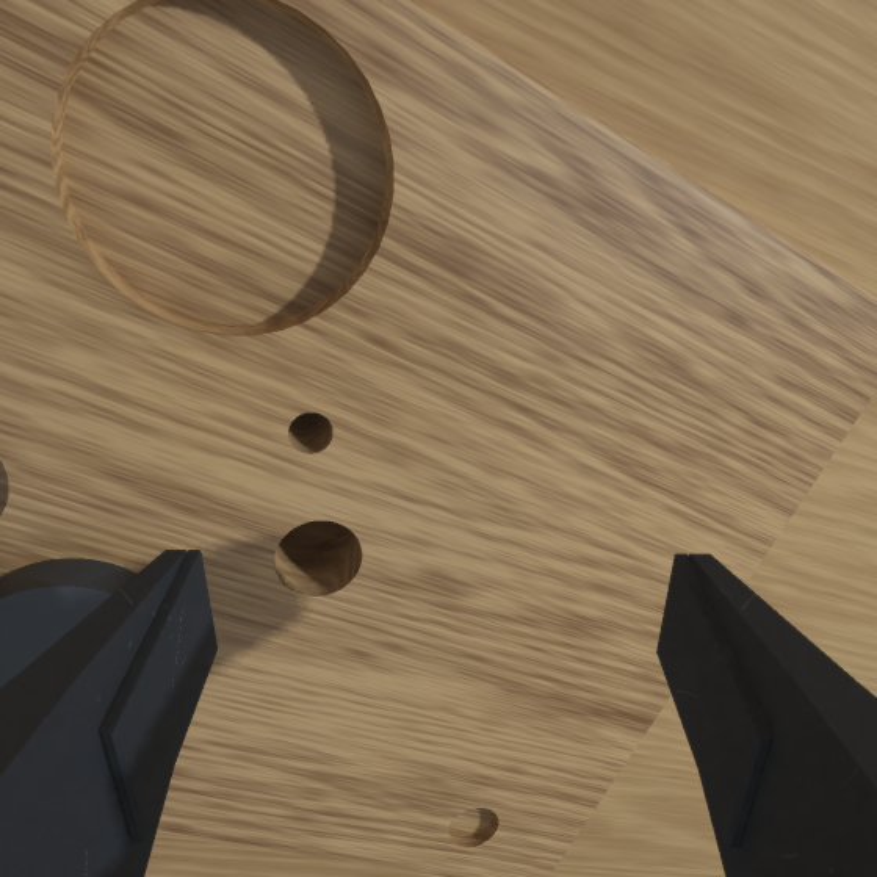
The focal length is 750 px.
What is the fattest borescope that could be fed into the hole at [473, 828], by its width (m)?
0.013
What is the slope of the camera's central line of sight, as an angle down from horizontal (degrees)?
64
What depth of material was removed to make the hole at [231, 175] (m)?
0.008
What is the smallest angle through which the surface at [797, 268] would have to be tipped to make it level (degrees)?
0
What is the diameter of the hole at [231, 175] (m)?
0.050
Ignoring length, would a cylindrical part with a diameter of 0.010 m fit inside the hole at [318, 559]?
Yep.
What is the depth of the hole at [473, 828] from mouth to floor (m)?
0.003
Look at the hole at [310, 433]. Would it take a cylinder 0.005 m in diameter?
Yep.
